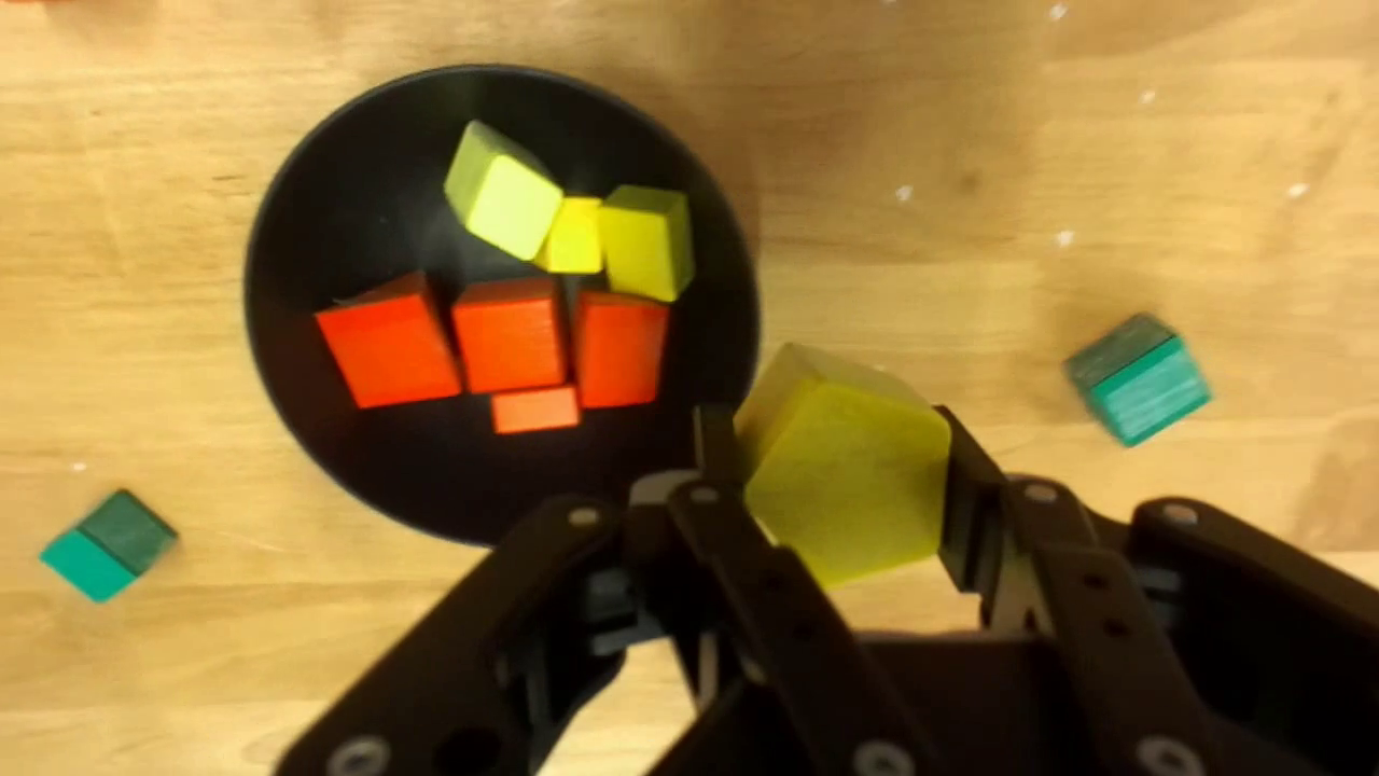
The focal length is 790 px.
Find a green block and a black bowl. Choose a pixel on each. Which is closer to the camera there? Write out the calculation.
Green block: at (1132, 373), depth ≈ 32.6 cm
Black bowl: at (357, 224), depth ≈ 29.3 cm
Depths: 29.3 < 32.6
Closer: black bowl
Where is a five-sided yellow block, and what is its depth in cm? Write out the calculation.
Pixel: (845, 438)
Opposite edges: (747, 458), (945, 478)
Apparent size = √((945 − 747)² + (478 − 458)²) = 199 px
Physical size ≈ 3.9 cm
Distance from the camera = focal length × physical size ÷ apparent size = 790 × 3.9 ÷ 199 = 15.5 cm
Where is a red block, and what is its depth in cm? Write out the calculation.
Pixel: (385, 337)
Opposite edges: (368, 293), (408, 401)
Apparent size = √((408 − 368)² + (401 − 293)²) = 115 px
Physical size ≈ 4.3 cm
Distance from the camera = focal length × physical size ÷ apparent size = 790 × 4.3 ÷ 115 = 29.5 cm
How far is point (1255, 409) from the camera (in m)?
0.37
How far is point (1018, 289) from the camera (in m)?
0.34
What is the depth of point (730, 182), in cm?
31.3
